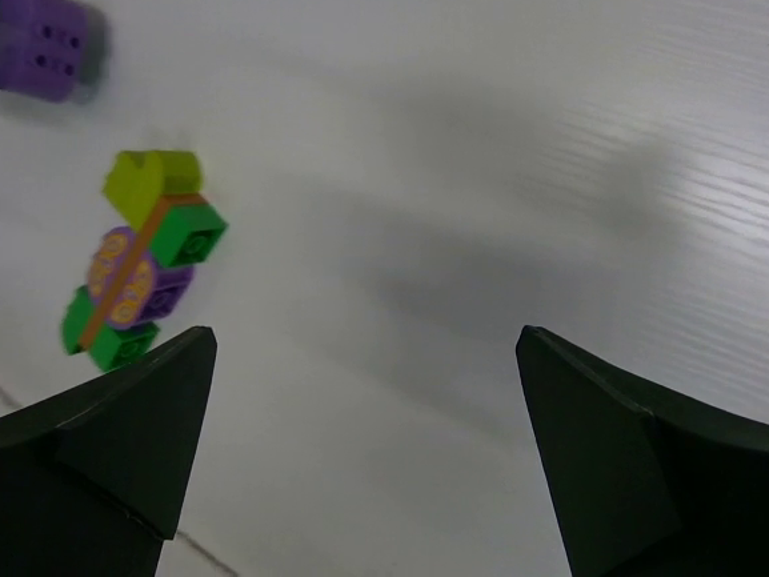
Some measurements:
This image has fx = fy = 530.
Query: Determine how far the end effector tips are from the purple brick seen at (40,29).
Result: 10.9 in
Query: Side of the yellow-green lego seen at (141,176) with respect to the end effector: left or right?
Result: left
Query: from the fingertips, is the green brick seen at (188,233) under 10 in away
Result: yes
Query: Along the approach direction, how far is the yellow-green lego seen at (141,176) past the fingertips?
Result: 5.9 in
